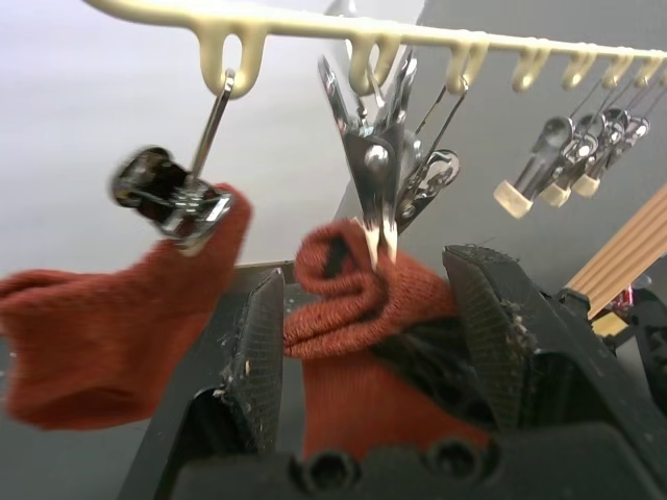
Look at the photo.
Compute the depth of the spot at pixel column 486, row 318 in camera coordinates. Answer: 78 mm.
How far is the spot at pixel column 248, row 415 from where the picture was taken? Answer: 67 mm.
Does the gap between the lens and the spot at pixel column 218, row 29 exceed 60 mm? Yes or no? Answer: Yes.
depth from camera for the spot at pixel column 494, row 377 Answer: 76 mm.
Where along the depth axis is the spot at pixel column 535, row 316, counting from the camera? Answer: 71 mm.
